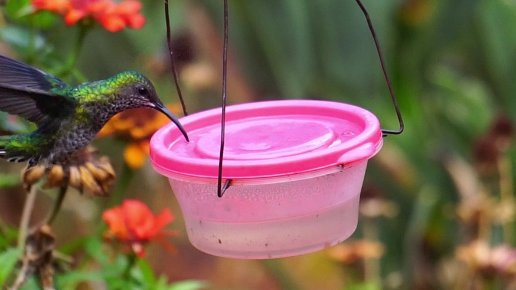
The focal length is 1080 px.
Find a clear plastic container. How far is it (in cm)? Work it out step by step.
Location: (268, 175)
Endpoints: (173, 189), (380, 148)
Size in the image = √((380 - 173)² + (189 - 148)²) = 211 px
Physical size ≈ 10.0 cm
Distance from the camera = focal length × physical size / size in the image = 1080 × 10.0 / 211 = 51.2 cm
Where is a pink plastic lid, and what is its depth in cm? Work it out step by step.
Location: (268, 140)
Endpoints: (150, 149), (379, 129)
Size in the image = √((379 - 150)² + (149 - 129)²) = 230 px
Physical size ≈ 11.4 cm
Distance from the camera = focal length × physical size / size in the image = 1080 × 11.4 / 230 = 53.5 cm
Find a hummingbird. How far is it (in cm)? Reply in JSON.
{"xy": [43, 106], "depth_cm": 52.5}
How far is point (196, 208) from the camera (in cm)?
52.8
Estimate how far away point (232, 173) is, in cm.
48.4
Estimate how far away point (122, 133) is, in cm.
63.7
